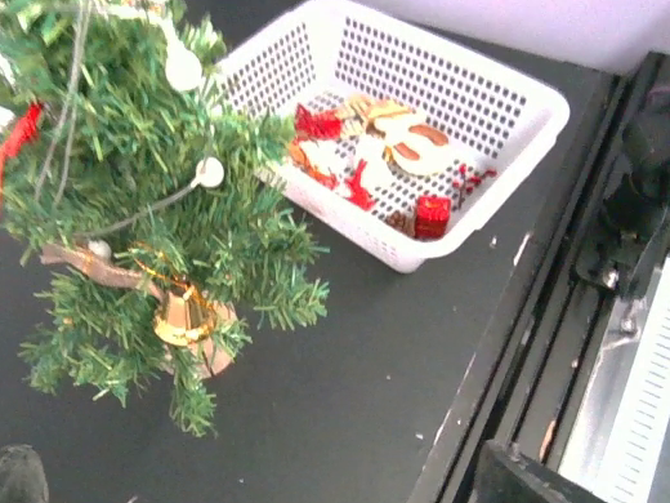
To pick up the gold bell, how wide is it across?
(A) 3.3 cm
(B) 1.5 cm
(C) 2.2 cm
(A) 3.3 cm
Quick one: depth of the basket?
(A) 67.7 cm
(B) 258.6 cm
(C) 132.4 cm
(A) 67.7 cm
